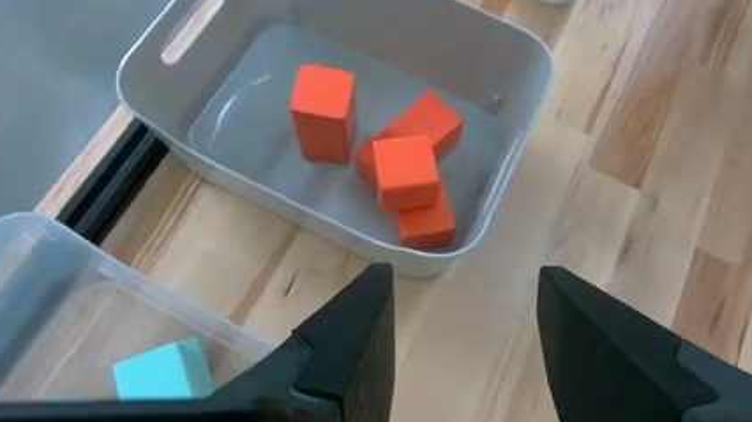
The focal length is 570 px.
Input: Determine whether the red-orange cube near 323,103 is narrower than 5.3 centimetres. (Y/N)
Output: Y.
Input: Calculate the distance from the light blue block near 166,373 to the red-orange cube near 323,103. [centimeters]
Output: 14.9 centimetres.
Input: The light blue block near 166,373 — depth? [centimeters]
Output: 25.5 centimetres.
